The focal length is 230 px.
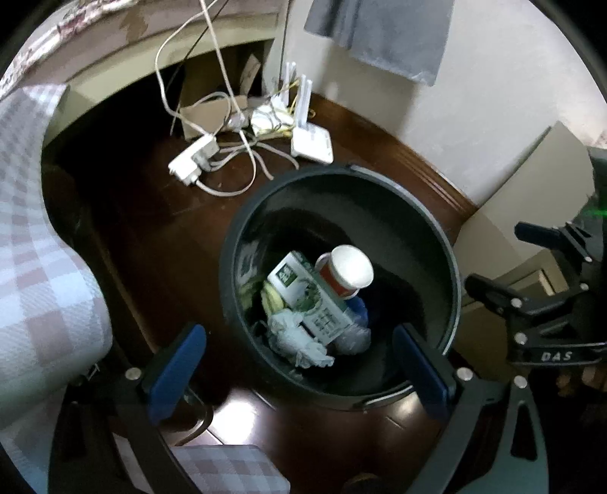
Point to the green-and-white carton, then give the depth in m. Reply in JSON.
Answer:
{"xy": [309, 300], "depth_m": 0.309}

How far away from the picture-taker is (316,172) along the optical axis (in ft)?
0.79

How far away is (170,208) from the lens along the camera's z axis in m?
0.47

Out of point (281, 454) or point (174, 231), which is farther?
point (174, 231)

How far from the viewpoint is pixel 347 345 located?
327 millimetres

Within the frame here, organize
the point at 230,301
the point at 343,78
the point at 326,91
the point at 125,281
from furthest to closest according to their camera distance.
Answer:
the point at 326,91, the point at 343,78, the point at 125,281, the point at 230,301

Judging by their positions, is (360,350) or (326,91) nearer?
(360,350)

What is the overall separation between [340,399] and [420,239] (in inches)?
7.95

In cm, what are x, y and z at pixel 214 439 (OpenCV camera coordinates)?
(-14.8, 32.4, 30.5)

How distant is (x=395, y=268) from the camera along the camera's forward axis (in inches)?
12.59

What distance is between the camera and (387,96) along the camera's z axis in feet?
1.59

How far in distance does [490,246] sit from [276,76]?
81.5 centimetres

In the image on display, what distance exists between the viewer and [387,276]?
1.121 ft

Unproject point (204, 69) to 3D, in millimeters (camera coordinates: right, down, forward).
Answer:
(-308, -630, 535)

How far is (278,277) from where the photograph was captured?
32.5 centimetres

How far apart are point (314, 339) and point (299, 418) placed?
179 millimetres

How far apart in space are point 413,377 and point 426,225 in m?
0.20

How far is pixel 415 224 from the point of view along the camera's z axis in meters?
0.25
